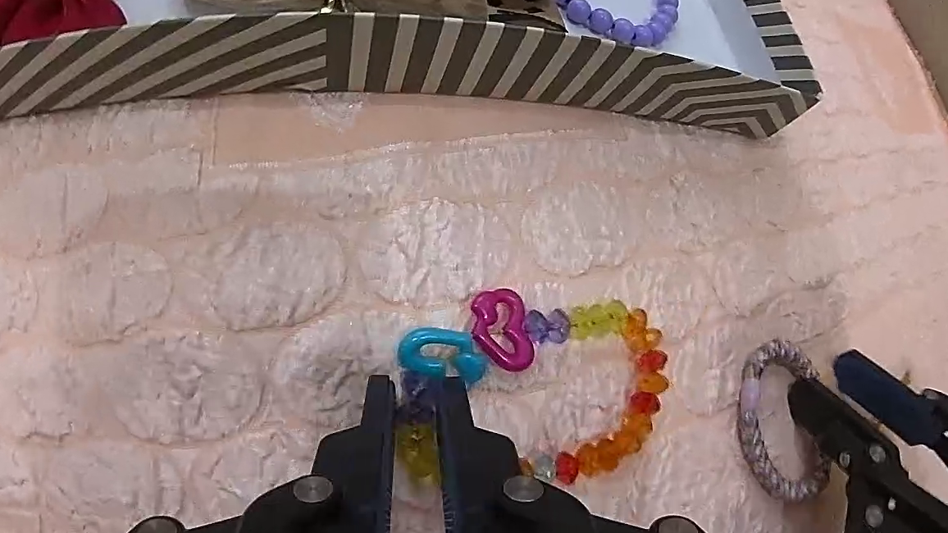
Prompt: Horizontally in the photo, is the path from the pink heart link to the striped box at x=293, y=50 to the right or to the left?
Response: left

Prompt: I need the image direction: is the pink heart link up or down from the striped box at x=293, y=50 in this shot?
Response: down

